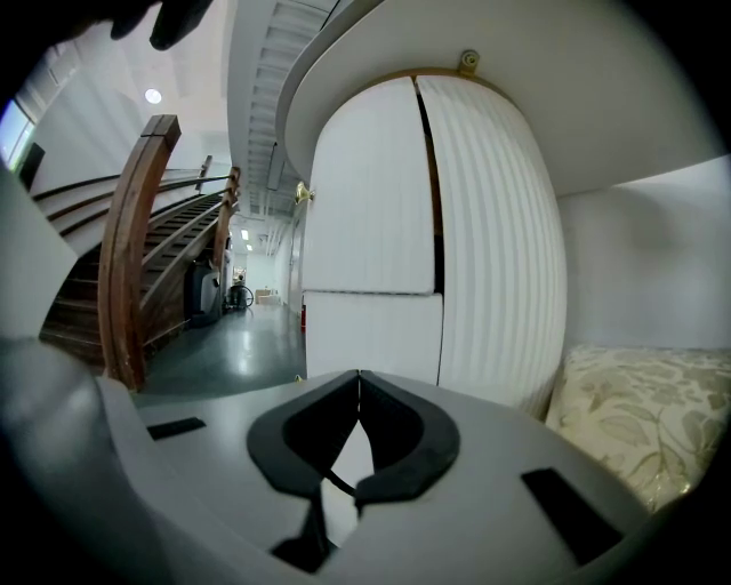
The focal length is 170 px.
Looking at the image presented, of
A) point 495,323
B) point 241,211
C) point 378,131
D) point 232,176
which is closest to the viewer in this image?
point 495,323

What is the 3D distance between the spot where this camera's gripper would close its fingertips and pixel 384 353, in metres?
0.03

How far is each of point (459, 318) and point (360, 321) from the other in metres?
0.07

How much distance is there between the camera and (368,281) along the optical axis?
0.12m

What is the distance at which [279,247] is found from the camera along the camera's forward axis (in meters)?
3.84

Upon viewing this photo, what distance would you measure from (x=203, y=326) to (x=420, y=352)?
7.871 ft

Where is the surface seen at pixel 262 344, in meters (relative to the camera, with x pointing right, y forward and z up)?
(-0.874, 1.342, -0.494)

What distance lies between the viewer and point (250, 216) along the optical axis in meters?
3.82

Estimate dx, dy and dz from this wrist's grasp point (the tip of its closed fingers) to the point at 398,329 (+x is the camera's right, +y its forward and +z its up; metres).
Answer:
(0.031, 0.005, 0.025)

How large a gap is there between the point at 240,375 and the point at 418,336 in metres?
1.12

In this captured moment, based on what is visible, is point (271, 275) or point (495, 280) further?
point (271, 275)

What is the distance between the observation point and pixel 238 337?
1.43 metres

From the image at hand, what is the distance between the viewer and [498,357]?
0.306 feet

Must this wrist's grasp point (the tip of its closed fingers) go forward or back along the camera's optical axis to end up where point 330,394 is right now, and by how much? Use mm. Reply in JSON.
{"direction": "back", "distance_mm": 26}

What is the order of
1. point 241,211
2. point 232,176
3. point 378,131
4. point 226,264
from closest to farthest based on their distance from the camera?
1. point 378,131
2. point 232,176
3. point 226,264
4. point 241,211

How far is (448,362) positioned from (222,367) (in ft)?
4.17

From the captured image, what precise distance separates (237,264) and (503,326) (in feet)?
15.20

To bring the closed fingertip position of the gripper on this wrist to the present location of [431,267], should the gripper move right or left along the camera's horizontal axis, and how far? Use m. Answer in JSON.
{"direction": "right", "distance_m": 0.050}

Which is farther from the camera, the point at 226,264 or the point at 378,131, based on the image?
the point at 226,264

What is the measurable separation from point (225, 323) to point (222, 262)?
1032 mm

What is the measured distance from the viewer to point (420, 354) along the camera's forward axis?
4.11 inches

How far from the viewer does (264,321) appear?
2.18 meters

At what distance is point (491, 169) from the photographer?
0.307ft

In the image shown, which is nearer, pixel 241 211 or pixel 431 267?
pixel 431 267

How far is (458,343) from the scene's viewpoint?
97 millimetres

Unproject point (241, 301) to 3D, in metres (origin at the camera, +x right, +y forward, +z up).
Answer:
(-2.645, 3.323, -0.288)

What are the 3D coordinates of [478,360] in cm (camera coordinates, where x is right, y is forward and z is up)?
(7.5, 9.5, -4.7)
